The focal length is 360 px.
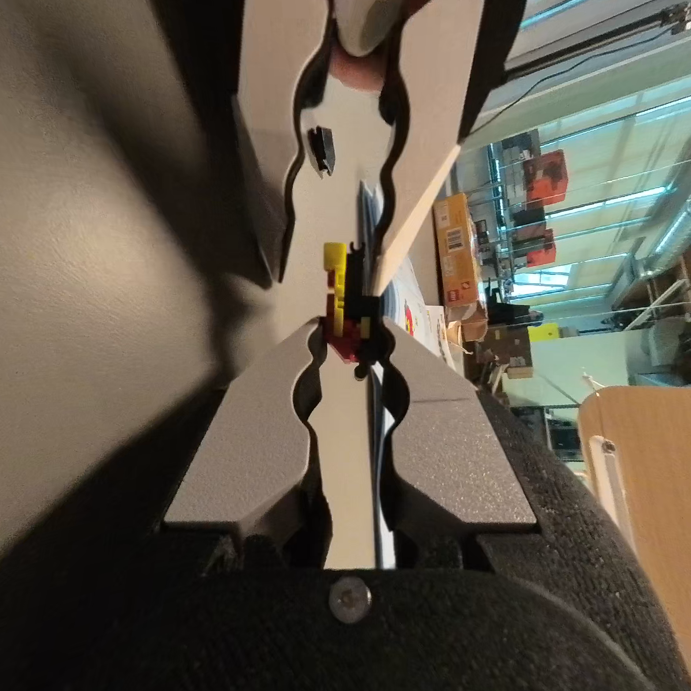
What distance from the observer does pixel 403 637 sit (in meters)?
0.045

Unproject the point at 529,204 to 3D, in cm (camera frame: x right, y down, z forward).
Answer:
(198.8, -150.7, 380.6)

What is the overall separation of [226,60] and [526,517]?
149 millimetres

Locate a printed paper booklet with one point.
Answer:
[413, 316]

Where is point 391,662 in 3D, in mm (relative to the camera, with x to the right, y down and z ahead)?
(6, 40, 43)

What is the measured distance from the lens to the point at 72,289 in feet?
0.278

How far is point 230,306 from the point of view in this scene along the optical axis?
13.0 centimetres

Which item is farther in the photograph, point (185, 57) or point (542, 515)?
point (185, 57)

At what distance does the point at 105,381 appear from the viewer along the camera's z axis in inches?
3.49

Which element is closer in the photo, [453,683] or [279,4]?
[453,683]

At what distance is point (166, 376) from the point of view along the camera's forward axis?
0.339 feet

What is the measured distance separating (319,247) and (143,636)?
0.174 metres

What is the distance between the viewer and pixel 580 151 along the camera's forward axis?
13.050ft

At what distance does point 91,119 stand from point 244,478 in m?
0.098

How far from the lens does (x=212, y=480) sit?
72 mm

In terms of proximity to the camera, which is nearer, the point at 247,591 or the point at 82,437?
the point at 247,591

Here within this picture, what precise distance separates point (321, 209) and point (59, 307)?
0.146 metres

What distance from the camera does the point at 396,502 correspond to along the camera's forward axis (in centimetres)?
7.2

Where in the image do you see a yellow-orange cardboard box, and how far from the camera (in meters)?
(456, 249), 0.486 meters
